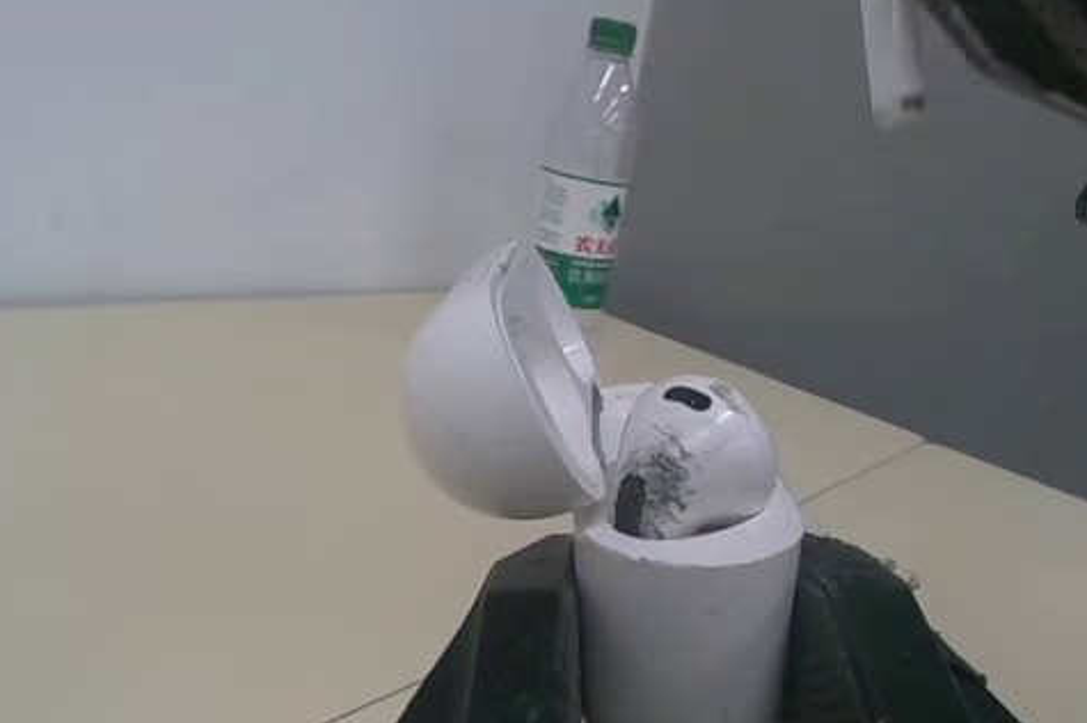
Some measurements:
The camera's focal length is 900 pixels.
Locate the lid in 3D relative to the camera. Output x, y, z in mm, where the axes are x right, y up, z backward.
=> [-8, 7, -72]
Taking the camera as the origin, where is the earbud? Express it as x, y, z in mm along x right, y up, z backward.
=> [8, 1, -76]
